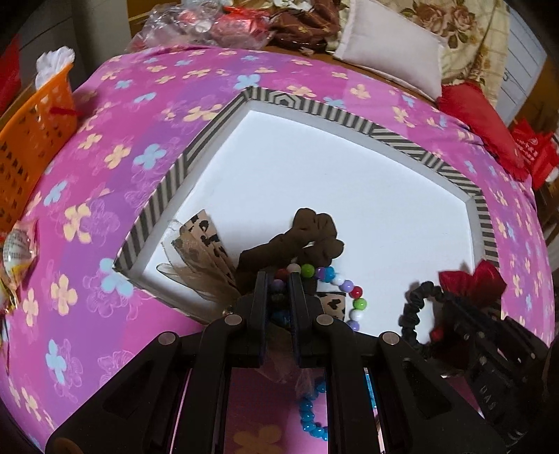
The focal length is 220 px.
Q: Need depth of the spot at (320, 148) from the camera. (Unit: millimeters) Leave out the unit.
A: 214
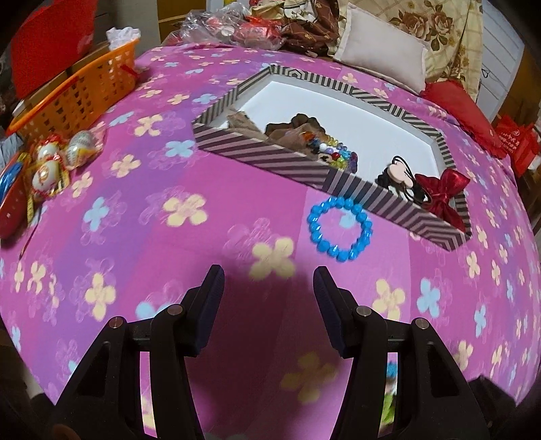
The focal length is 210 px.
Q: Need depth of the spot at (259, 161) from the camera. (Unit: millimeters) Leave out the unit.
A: 200
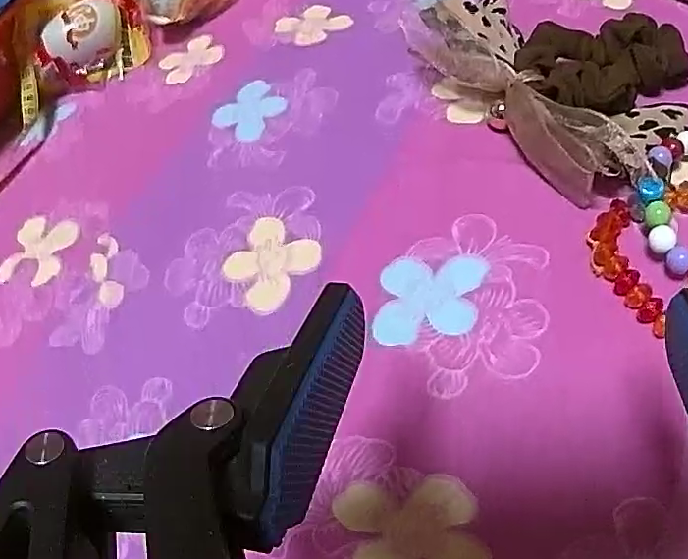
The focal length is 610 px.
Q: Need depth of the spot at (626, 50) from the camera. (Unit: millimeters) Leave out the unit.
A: 222
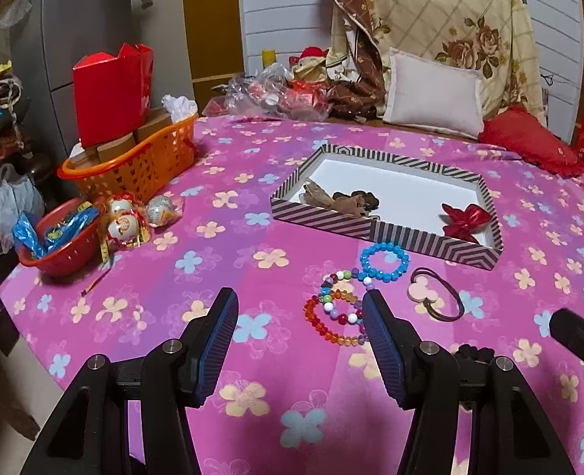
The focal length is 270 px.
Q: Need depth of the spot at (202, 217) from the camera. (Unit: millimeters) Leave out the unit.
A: 419
